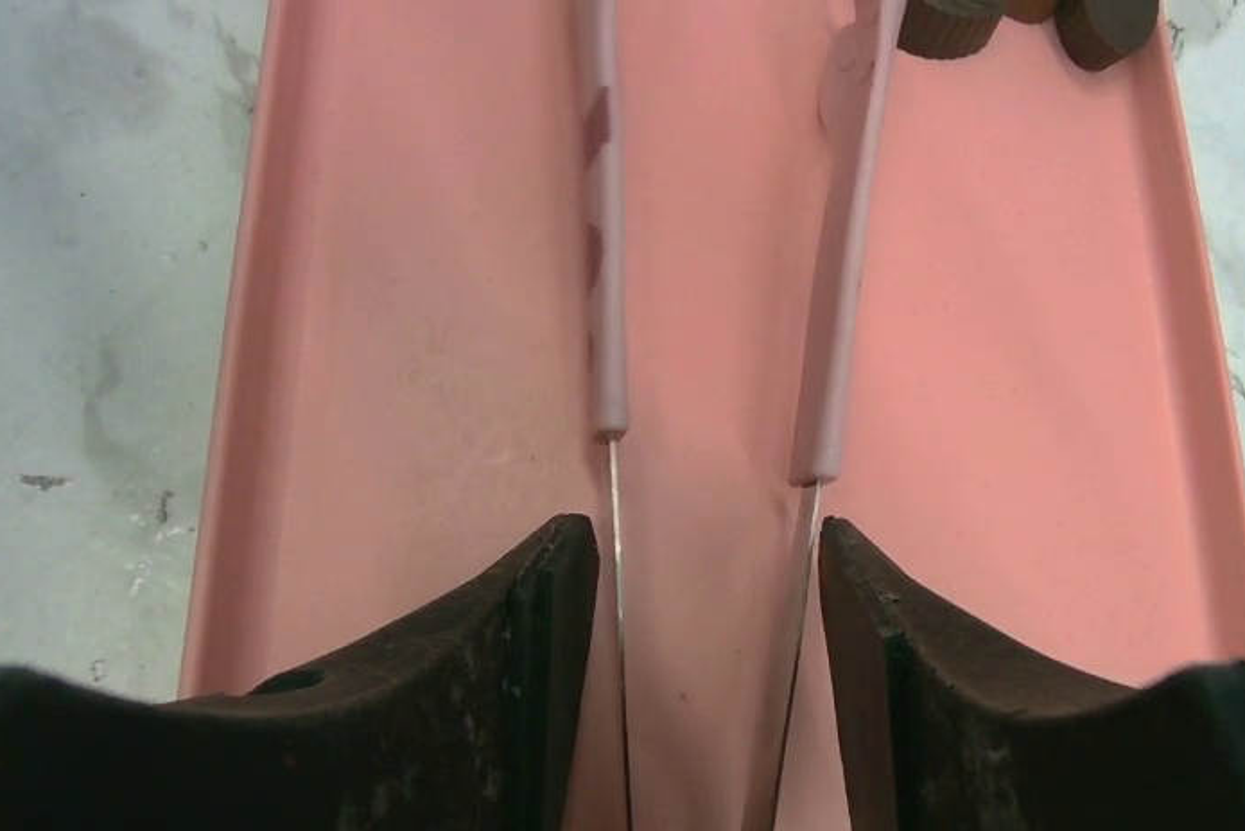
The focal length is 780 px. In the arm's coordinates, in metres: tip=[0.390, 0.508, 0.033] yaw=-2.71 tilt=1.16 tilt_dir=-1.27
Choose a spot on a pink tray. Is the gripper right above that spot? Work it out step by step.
Pink tray: pixel (1041, 483)
Spot straight below the gripper: (690, 542)
Gap right in the picture ≈ 0.085 m
Gap up in the picture ≈ 0.016 m
Picture right, in the arm's axes = (cos(yaw), sin(yaw)) = (cos(-2.71), sin(-2.71)) = (-0.908, -0.418)
Picture up, in the arm's axes = (-sin(yaw), cos(yaw)) = (0.418, -0.908)
Move = gap right × picture right + gap up × picture up = 0.085 × (-0.908, -0.418) + 0.016 × (0.418, -0.908) = (-0.070, -0.050) m
Target = tip + move = (0.390, 0.508) + (-0.070, -0.050) = (0.320, 0.458) m
Length of the move = √((-0.070)² + (-0.050)²) = 0.086 m
Lined up (within 0.02 m)? 0.086 ≥ 0.02, so no
